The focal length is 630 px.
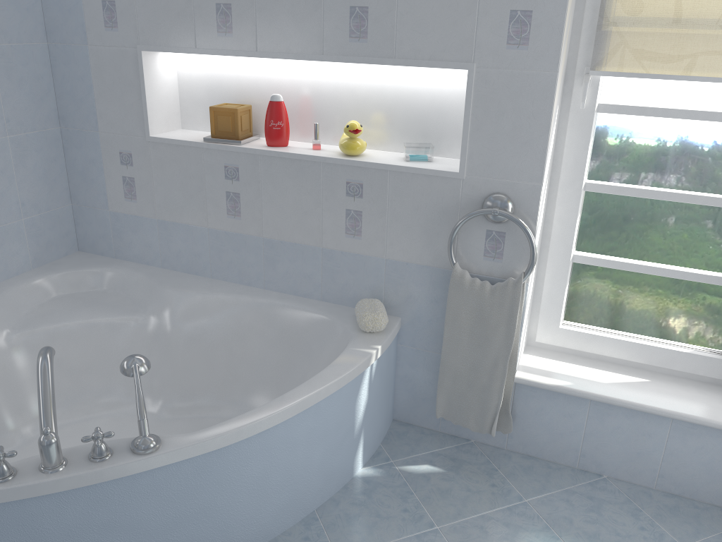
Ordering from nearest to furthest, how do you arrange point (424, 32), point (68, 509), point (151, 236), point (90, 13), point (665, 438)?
point (68, 509), point (424, 32), point (665, 438), point (90, 13), point (151, 236)

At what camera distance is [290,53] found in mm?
2113

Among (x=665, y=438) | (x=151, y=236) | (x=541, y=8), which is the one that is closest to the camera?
(x=541, y=8)

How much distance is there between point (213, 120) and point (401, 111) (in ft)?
2.34

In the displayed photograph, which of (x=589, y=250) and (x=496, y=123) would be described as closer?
(x=496, y=123)

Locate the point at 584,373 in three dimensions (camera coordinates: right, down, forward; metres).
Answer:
(0.78, 0.36, 2.18)

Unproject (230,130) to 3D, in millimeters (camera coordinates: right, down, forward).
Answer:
(-492, -529, 2353)

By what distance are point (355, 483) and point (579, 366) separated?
0.89 m

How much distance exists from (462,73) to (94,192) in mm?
1622

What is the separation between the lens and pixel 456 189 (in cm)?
205

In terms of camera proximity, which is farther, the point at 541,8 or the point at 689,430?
the point at 689,430

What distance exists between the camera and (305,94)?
2.35 m

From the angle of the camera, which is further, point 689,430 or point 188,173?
point 188,173

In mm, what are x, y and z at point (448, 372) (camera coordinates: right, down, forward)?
(312, 359, 2221)

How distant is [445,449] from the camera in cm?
230

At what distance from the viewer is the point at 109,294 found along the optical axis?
261cm

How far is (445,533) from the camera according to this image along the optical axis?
1.92 meters

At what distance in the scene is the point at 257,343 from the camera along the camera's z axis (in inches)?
95.1

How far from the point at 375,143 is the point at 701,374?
139 cm

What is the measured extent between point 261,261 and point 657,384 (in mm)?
1499

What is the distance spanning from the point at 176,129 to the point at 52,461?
1.53 meters

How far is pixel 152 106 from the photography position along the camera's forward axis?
2440mm

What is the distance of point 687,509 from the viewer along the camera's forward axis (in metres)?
2.05
